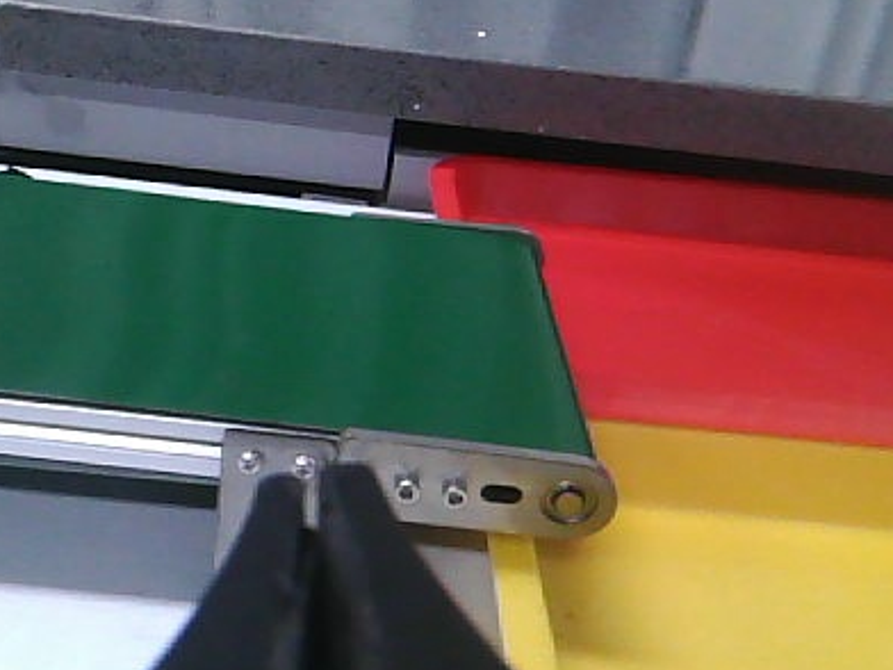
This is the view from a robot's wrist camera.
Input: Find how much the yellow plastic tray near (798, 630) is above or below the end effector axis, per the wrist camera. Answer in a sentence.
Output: The vertical component of the yellow plastic tray near (798, 630)'s offset from the gripper axis, in the wrist image, is 17.0 cm down.
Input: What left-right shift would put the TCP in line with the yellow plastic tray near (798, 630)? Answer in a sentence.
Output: To be in line with the yellow plastic tray near (798, 630), the fingertips should slide 15.3 cm right.
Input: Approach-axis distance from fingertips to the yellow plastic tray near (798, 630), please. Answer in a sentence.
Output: In the gripper's forward direction, the gap from the tips to the yellow plastic tray near (798, 630) measures 20.1 cm.
